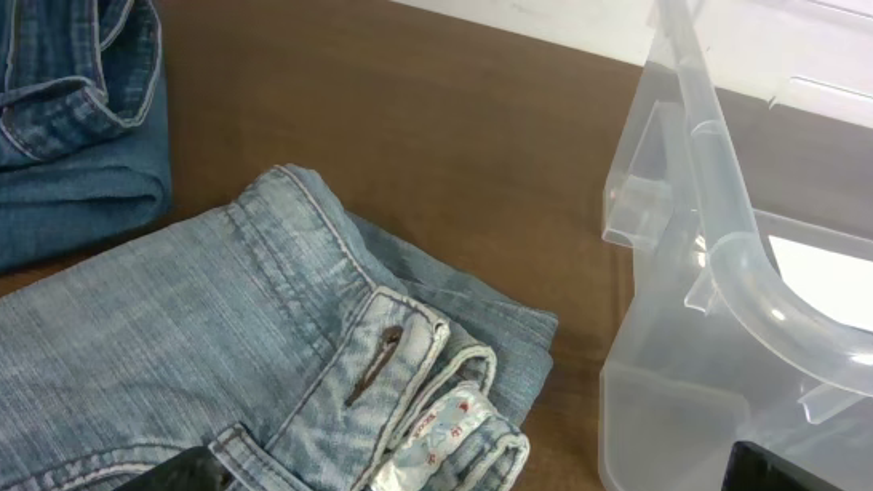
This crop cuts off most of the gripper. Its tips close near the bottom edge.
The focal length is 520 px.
The jeans at (64, 87) lie roughly 10.3in from the fingertips.
The lateral move that lines the hand up with the light denim at (199, 341) is 4.0in to the left.
The lateral shift required before the jaws line up with the container at (797, 192) is 9.1in to the right.
Depth-wise, along the approach, the container at (797, 192) lies in front of the fingers by 11.5in.
In the pointing direction, the distance still to close between the jaws and the light denim at (199, 341) is 3.6in.
